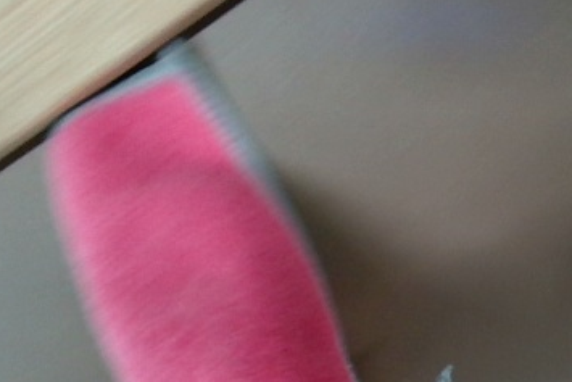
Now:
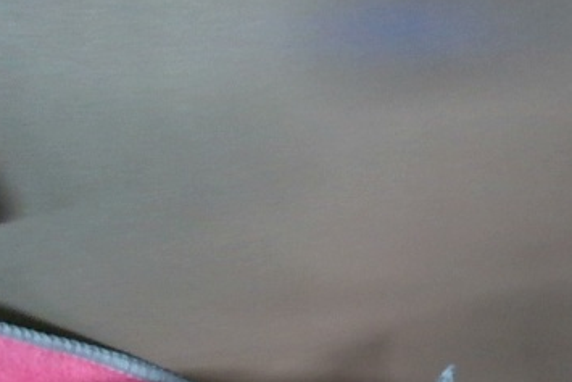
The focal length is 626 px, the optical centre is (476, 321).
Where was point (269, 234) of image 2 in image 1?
out of view
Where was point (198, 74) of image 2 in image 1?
out of view
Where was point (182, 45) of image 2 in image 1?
out of view
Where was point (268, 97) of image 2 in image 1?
out of view
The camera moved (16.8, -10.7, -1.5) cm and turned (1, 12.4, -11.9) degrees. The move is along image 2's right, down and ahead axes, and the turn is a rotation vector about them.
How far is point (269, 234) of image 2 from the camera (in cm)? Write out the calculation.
Same point in image 1: out of view, so can't triangulate
Estimated depth ≈ 18.4 cm
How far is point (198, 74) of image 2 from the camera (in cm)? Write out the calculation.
Same point in image 1: out of view, so can't triangulate
Estimated depth ≈ 16.2 cm
